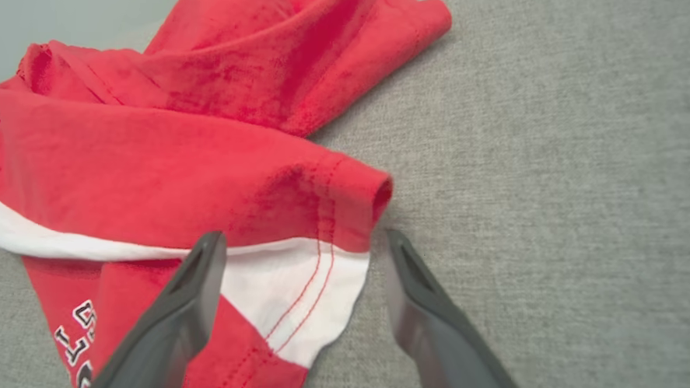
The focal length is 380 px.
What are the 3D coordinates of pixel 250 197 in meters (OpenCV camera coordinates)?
(-0.032, 0.001, 0.126)

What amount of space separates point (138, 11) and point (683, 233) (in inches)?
34.26

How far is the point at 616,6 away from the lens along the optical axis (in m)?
0.170

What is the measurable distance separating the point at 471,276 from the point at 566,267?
24 mm

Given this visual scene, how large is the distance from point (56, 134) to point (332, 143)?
0.120 meters

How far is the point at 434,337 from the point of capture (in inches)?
2.98

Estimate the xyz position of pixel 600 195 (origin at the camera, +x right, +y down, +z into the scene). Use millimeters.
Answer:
(73, 1, 122)

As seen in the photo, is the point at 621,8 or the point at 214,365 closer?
the point at 214,365

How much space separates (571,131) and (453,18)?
9.0 centimetres

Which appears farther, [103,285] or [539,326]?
[103,285]

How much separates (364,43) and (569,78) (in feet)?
0.257

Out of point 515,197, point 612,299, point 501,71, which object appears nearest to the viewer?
point 612,299

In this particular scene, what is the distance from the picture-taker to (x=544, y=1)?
0.185 meters

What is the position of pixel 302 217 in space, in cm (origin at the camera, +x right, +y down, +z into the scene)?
(-1.4, 0.8, 12.9)

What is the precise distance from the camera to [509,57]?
0.547 feet

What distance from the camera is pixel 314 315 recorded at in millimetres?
119

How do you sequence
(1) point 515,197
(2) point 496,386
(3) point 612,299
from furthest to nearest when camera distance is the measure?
1. (1) point 515,197
2. (3) point 612,299
3. (2) point 496,386

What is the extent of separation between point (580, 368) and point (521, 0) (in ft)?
0.530

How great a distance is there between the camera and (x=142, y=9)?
71.7 centimetres

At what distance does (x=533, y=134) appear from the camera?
141 millimetres

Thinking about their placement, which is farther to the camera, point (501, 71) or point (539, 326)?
point (501, 71)

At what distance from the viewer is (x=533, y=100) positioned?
0.150m

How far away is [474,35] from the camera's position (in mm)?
183
